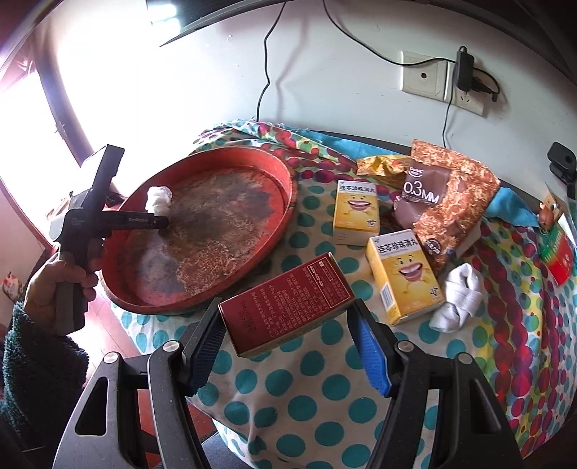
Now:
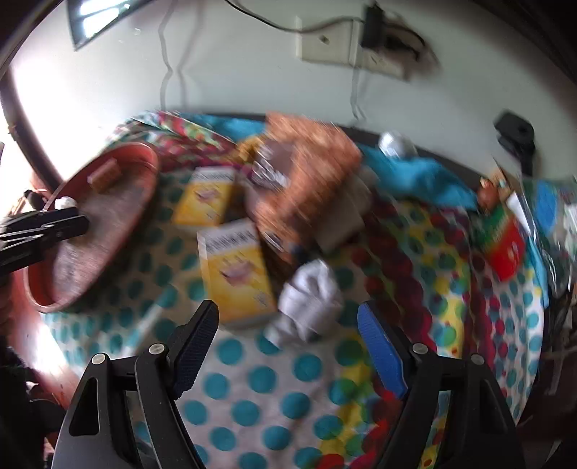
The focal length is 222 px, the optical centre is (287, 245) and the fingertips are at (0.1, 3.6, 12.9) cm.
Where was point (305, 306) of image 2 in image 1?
[466, 296]
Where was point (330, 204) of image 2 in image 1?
[478, 218]
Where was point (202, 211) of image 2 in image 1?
[362, 219]
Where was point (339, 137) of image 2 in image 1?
[479, 167]
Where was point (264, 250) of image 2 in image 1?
[425, 254]
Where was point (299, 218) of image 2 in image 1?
[460, 228]
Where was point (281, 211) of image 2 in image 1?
[446, 222]
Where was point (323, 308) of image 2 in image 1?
[478, 297]
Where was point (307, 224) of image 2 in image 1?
[463, 234]
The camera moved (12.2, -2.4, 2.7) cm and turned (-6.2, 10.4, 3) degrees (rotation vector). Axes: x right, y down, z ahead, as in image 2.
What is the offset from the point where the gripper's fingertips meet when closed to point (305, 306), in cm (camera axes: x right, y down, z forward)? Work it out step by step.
Match in image 1: (466, 296)
Lens distortion: too large to triangulate
Estimated depth ~ 15.7 cm
Right of the camera = (x - centre x) * depth / focal length = (305 - 287) * 15.7 / 222 = 1.3 cm
Down from the camera = (y - centre y) * depth / focal length = (306 - 245) * 15.7 / 222 = 4.3 cm
From the fingertips = (right, down, depth) - fingertips = (1.3, 4.3, 15.7) - (0.1, 3.6, 12.9) = (1.2, 0.7, 2.8) cm
Would closing now pinch that exact spot? no
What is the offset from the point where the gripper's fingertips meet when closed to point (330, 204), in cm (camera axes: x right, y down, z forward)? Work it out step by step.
Match in image 1: (478, 218)
Lens distortion: too large to triangulate
Estimated depth ~ 15.3 cm
Right of the camera = (x - centre x) * depth / focal length = (330 - 287) * 15.3 / 222 = 3.0 cm
Down from the camera = (y - centre y) * depth / focal length = (204 - 245) * 15.3 / 222 = -2.8 cm
From the fingertips = (right, down, depth) - fingertips = (3.0, -2.8, 15.3) - (0.1, 3.6, 12.9) = (2.9, -6.4, 2.4) cm
Would closing now pinch that exact spot? no
